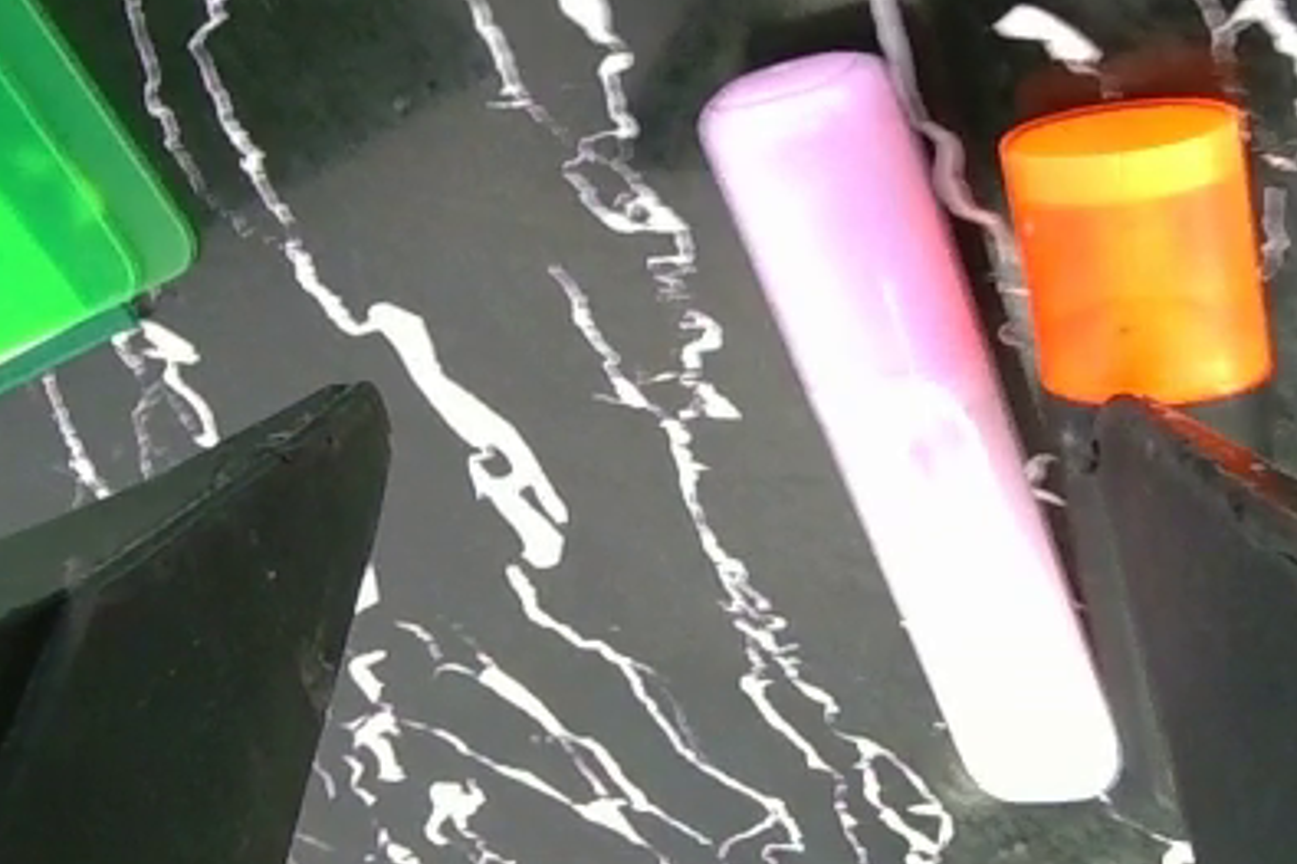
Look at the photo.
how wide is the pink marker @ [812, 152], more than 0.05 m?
no
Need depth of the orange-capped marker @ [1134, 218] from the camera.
I'd say 0.143 m.
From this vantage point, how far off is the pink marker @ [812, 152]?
That's 0.146 m.
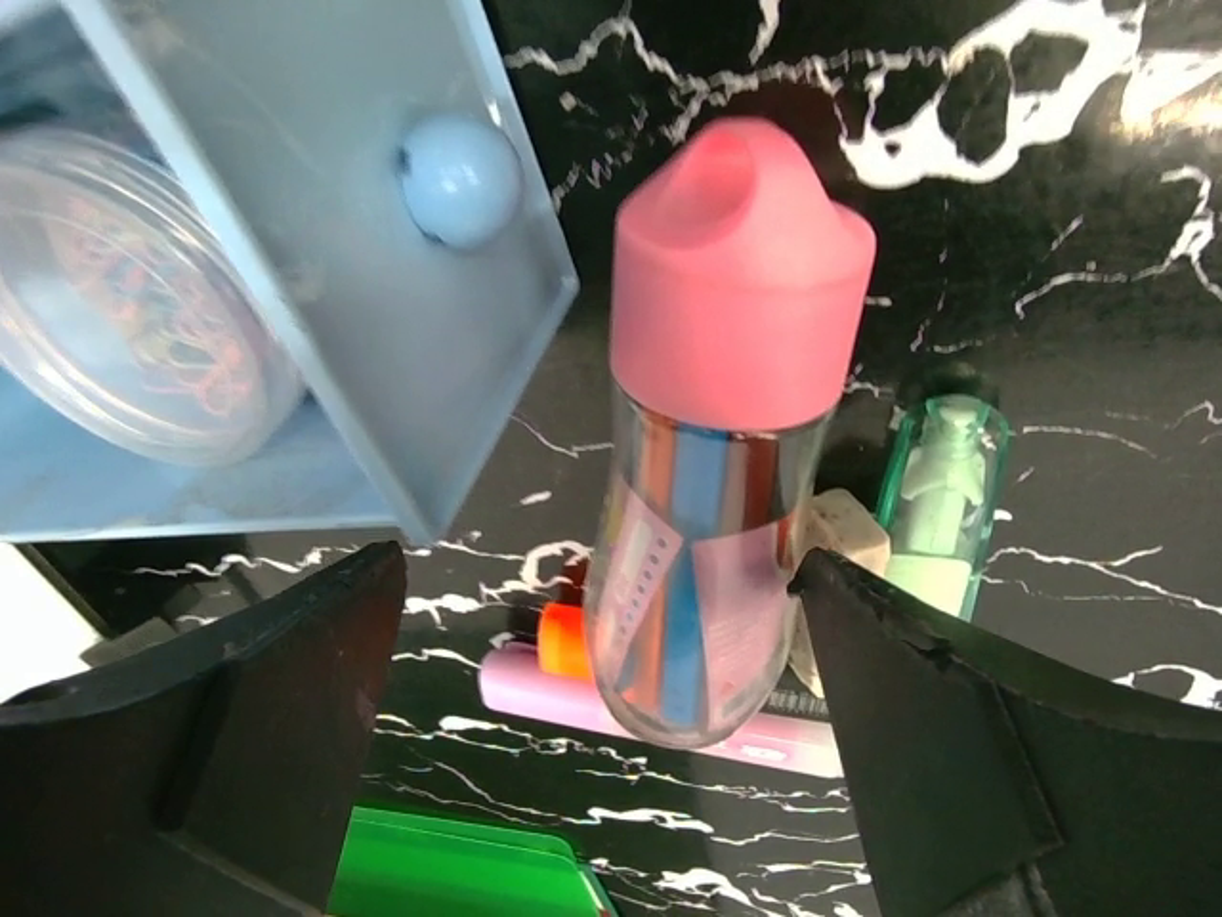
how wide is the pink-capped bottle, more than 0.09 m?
no
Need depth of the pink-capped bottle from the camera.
I'd say 0.106 m.
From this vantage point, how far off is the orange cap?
That's 0.215 m.
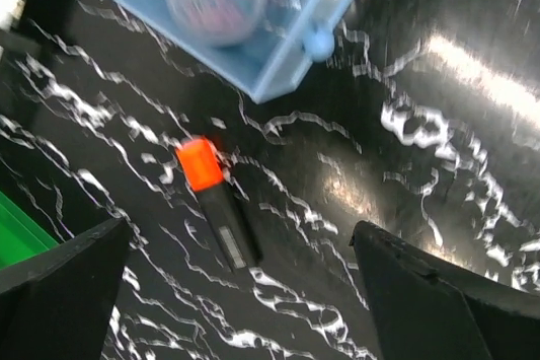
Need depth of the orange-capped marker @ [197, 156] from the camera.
I'd say 0.287 m.
